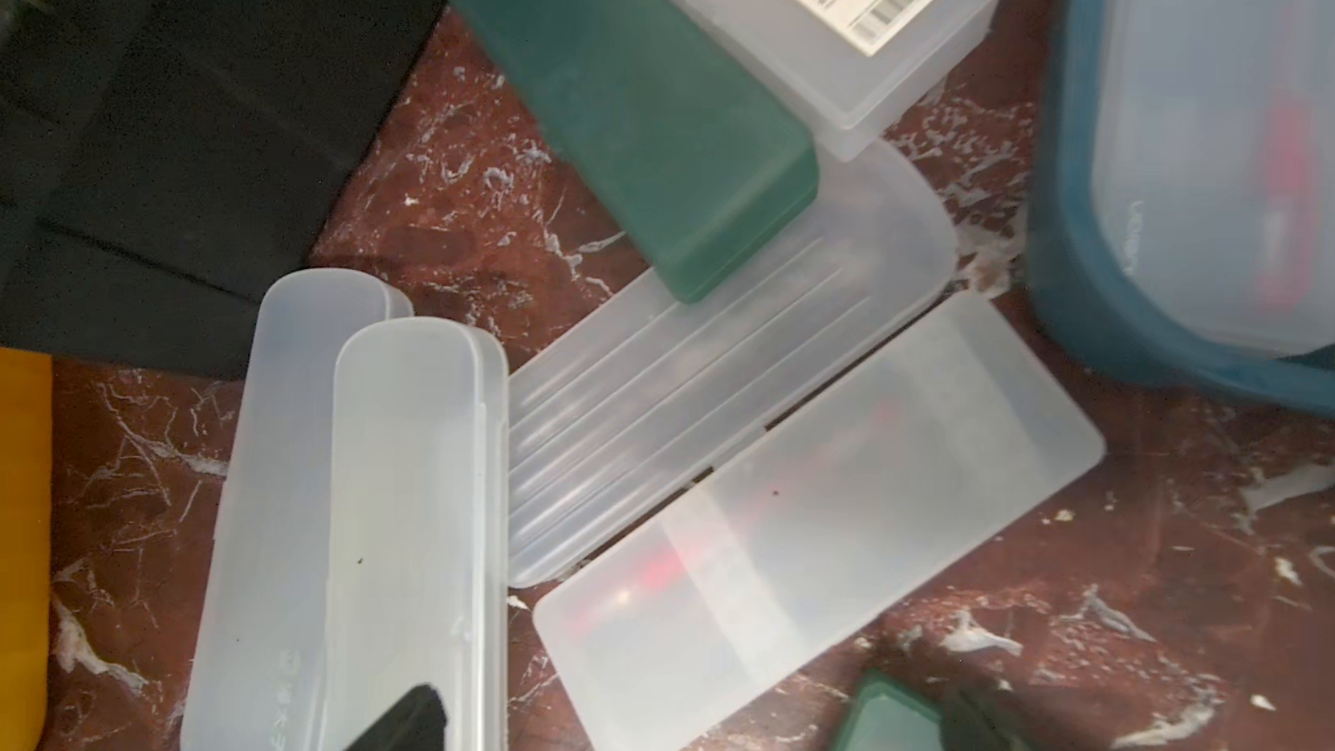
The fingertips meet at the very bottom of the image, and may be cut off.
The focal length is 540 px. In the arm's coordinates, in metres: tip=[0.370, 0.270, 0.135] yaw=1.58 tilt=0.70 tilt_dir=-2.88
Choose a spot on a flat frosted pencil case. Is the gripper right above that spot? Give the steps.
Flat frosted pencil case: at (814, 539)
Spot straight below the gripper: (747, 622)
Offset right in the image ≈ 0.023 m
Offset up in the image ≈ 0.027 m
Image right, in the arm's axes = (cos(yaw), sin(yaw)) = (cos(1.58), sin(1.58)) = (-0.009, 1.000)
Image up, in the arm's axes = (-sin(yaw), cos(yaw)) = (-1.000, -0.009)
Move = offset right × image right + offset up × image up = 0.023 × (-0.009, 1.000) + 0.027 × (-1.000, -0.009) = (-0.027, 0.023) m
New position = tip + move = (0.370, 0.270) + (-0.027, 0.023) = (0.343, 0.293) m
Distance to move = √((-0.027)² + 0.023²) = 0.035 m
Lined up (within 0.02 m)? 0.035 ≥ 0.02, so no
